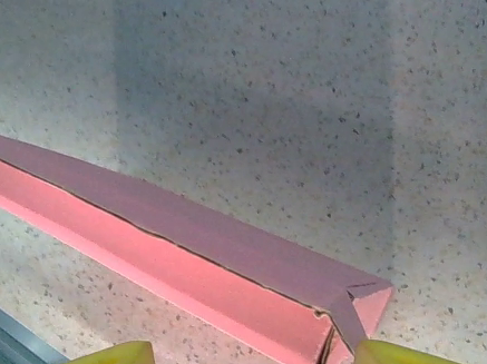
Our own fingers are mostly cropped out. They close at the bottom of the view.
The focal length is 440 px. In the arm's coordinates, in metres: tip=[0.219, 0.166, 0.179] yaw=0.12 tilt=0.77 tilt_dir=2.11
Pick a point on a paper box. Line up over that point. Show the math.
Paper box: pixel (291, 326)
Spot straight below the gripper: (302, 345)
Error right in the image ≈ -0.002 m
Error up in the image ≈ 0.005 m
Image right, in the arm's axes = (cos(yaw), sin(yaw)) = (cos(0.12), sin(0.12)) = (0.993, 0.120)
Image up, in the arm's axes = (-sin(yaw), cos(yaw)) = (-0.120, 0.993)
Move = error right × image right + error up × image up = -0.002 × (0.993, 0.120) + 0.005 × (-0.120, 0.993) = (-0.003, 0.005) m
Goal = tip + move = (0.219, 0.166) + (-0.003, 0.005) = (0.216, 0.171) m
Distance to move = √((-0.003)² + 0.005²) = 0.006 m
Lined up already (within 0.02 m)? 0.006 < 0.02, so yes
